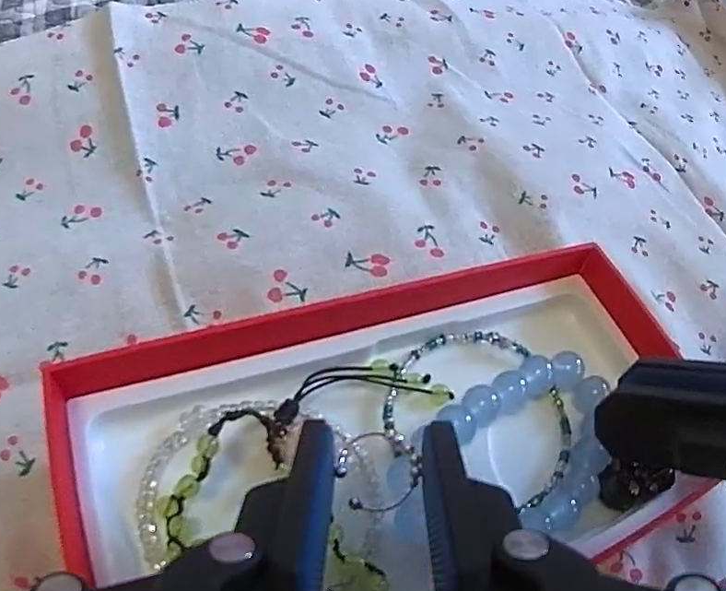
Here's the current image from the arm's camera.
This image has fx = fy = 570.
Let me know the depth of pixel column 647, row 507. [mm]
Pixel column 647, row 507 sits about 130 mm away.
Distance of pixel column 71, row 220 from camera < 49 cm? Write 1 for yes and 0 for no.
1
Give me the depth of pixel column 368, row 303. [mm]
About 159 mm.
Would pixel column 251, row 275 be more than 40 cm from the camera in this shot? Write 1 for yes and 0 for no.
0
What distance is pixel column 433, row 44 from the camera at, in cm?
I'd estimate 31.5 cm.
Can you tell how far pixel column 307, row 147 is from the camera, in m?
Looks like 0.261 m.
